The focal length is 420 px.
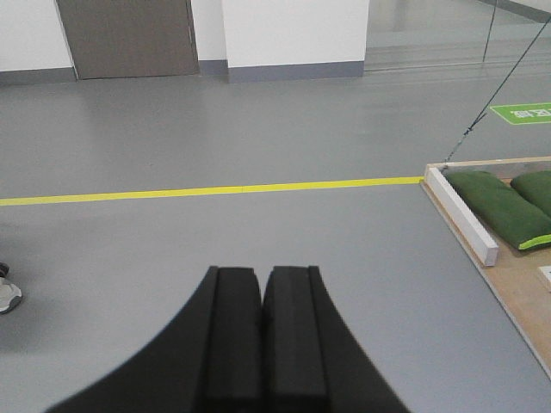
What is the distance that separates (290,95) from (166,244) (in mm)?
1555

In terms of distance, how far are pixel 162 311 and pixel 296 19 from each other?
2230mm

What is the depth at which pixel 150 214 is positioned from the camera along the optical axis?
1703 millimetres

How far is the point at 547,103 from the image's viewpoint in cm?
244.7

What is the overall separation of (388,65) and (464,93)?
2.227 ft

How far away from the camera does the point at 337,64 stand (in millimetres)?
3004

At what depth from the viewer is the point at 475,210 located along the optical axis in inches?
60.53

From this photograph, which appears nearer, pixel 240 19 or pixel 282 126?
pixel 282 126

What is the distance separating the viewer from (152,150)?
7.213ft

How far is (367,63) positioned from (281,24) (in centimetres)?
73.4

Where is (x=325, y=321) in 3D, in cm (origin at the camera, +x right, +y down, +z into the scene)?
(1.6, 3.7, 11.6)

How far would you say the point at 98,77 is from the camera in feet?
10.767

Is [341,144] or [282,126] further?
[282,126]

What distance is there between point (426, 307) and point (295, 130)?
129.8cm

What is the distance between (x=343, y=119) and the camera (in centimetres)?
240.1

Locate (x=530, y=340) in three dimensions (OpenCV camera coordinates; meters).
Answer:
(0.686, 0.397, 1.101)

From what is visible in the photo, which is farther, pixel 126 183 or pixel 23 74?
pixel 23 74

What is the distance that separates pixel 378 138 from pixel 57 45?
245.4 cm

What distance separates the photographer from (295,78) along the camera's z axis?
10.001ft

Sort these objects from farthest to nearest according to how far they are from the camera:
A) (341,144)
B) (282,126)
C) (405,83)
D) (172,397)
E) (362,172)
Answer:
1. (405,83)
2. (282,126)
3. (341,144)
4. (362,172)
5. (172,397)

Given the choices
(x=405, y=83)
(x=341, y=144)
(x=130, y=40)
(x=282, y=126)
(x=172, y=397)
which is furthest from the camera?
(x=130, y=40)

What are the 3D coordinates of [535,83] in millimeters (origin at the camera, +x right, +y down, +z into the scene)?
(1720, -660, 2721)

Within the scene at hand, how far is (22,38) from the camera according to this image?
10.212ft
